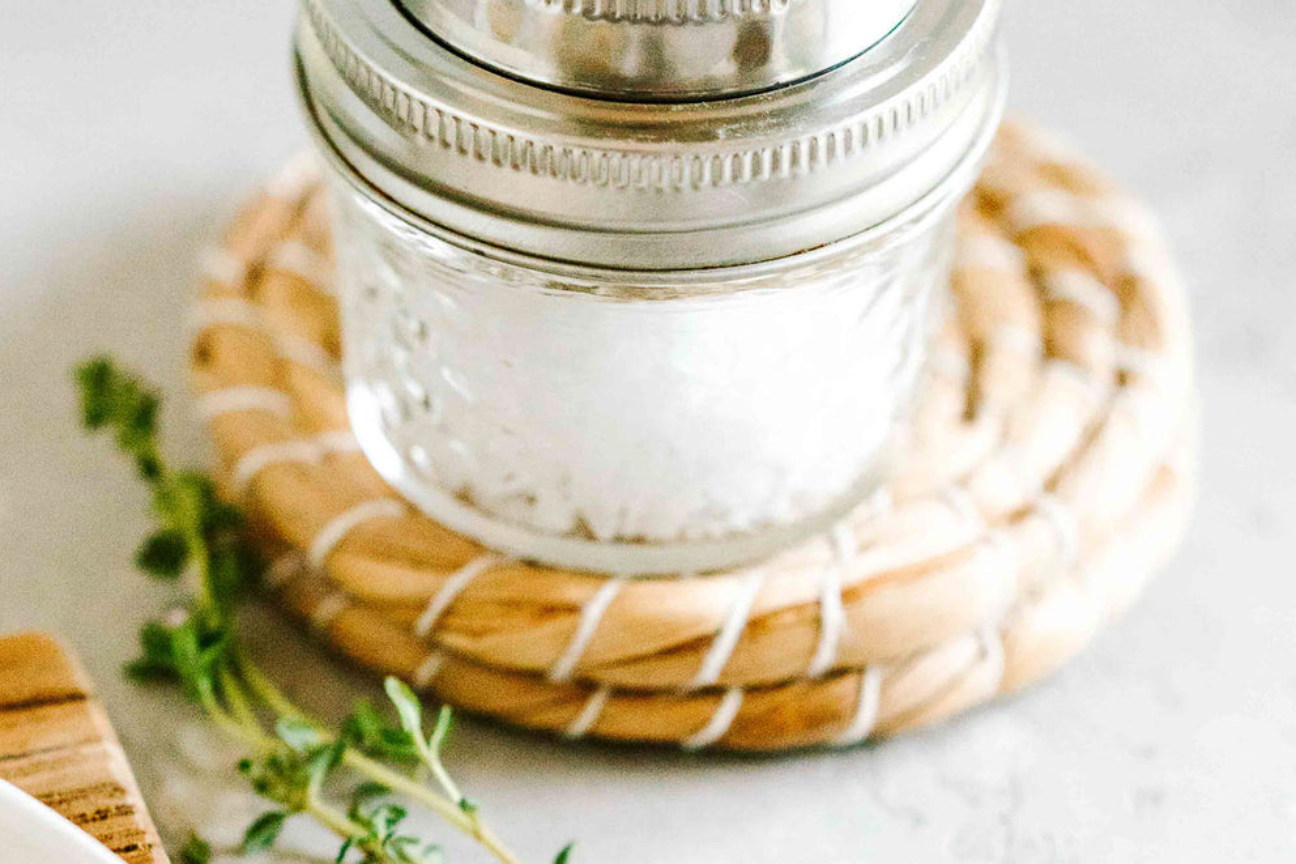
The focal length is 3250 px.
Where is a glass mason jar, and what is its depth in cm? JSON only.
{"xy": [647, 124], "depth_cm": 32.1}
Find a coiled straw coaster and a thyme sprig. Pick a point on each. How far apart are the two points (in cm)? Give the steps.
Coiled straw coaster: pixel (814, 614), depth ≈ 35.1 cm
Thyme sprig: pixel (278, 726), depth ≈ 34.7 cm
Difference across the image ≈ 5.9 cm
Depth difference = 35.1 - 34.7 = 0.4 cm
Total distance = sqrt(difference across the image^2 + depth difference^2) = sqrt(5.9^2 + 0.4^2) = 5.9 cm
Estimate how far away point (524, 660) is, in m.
0.353
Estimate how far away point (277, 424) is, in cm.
38.2
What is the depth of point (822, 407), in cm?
35.3
